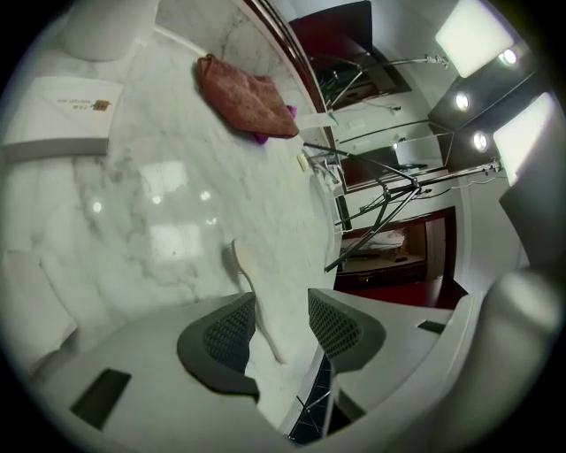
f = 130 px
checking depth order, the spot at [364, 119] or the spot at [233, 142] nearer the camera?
the spot at [233, 142]
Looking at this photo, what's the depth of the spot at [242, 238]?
about 5.3 in
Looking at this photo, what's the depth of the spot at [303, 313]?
about 8.5 in
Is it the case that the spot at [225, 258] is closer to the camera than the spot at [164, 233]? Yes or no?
no
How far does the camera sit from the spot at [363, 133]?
about 38.1 in
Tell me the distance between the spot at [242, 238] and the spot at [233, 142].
about 4.7 in
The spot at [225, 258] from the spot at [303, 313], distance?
about 7.6 in
